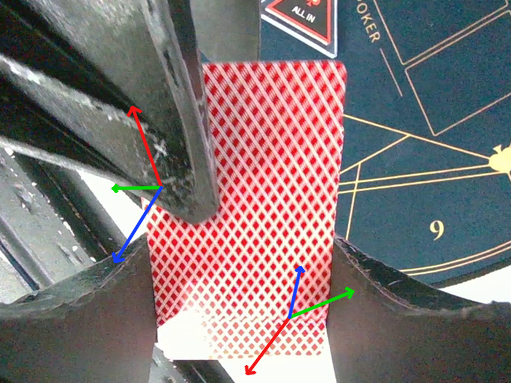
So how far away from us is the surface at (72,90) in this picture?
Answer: 7.0cm
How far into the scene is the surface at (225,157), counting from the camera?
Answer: 10.5cm
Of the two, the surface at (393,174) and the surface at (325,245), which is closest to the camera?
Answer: the surface at (325,245)
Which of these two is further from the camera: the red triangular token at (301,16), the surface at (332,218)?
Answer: the red triangular token at (301,16)
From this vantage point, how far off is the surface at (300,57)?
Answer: 26.7cm
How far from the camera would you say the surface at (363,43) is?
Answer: 26.7cm
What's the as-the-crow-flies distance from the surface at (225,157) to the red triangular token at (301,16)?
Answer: 19.3cm
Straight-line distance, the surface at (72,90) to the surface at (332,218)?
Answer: 8.1cm
